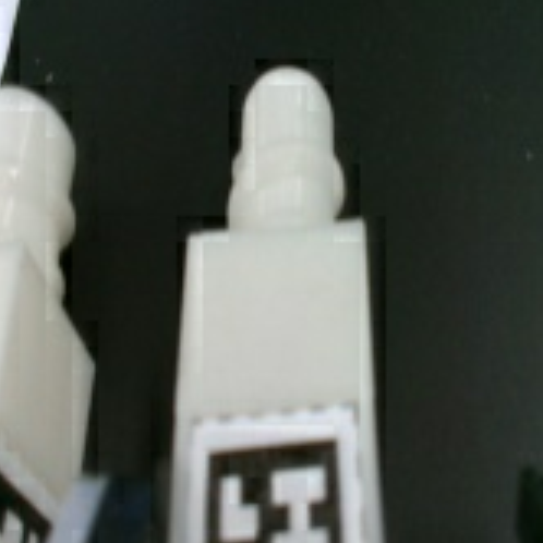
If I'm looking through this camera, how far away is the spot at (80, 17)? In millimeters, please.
~151 millimeters
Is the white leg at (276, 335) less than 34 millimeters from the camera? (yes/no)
No
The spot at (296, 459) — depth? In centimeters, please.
~8 centimeters
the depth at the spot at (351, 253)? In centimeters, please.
~8 centimeters
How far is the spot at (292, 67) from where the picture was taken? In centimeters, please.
~14 centimeters
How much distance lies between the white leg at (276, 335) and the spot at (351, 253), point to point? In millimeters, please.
~14 millimeters
